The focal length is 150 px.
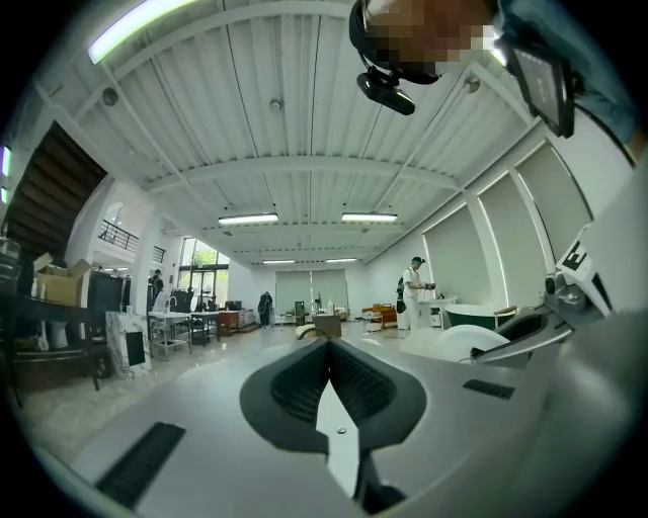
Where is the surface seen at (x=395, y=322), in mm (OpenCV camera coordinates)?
(2188, 1993, 4425)

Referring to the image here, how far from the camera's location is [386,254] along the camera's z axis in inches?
211.42

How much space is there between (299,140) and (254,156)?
0.648 m

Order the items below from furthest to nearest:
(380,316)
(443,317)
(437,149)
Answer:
(380,316) → (443,317) → (437,149)

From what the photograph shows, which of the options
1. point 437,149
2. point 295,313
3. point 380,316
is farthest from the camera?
point 295,313

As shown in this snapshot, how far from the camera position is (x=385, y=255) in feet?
17.818

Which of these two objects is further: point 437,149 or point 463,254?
point 463,254

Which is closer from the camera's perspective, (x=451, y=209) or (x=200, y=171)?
(x=200, y=171)

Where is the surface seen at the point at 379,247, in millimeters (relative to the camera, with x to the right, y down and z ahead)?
(1893, -443, 5313)

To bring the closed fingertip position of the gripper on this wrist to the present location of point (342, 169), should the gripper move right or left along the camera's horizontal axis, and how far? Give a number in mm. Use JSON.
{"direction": "right", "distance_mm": 211}

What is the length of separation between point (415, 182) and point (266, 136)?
2469mm

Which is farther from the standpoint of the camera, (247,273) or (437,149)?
(247,273)

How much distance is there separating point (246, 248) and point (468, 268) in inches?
236.86

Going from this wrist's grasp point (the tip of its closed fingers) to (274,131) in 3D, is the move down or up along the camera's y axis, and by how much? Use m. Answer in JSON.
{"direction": "up", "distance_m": 1.566}

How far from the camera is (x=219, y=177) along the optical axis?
5.635 ft

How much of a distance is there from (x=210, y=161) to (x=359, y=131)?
205.1 centimetres

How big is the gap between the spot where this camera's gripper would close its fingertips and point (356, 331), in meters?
4.933

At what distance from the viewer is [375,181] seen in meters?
2.366

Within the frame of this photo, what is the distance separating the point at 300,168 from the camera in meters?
1.818

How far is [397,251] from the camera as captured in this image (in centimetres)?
473.6

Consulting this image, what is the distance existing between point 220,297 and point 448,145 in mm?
7262

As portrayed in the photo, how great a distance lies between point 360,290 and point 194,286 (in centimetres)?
639.8

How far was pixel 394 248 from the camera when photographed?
4.912 meters

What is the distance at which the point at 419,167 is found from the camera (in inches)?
79.30

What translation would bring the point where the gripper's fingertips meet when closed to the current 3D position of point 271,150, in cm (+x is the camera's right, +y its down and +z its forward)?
(-72.1, -149.0, 158.2)

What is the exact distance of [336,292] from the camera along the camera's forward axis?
5.572 m

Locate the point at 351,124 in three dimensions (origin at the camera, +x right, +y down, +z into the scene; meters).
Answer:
(0.296, -1.574, 1.430)
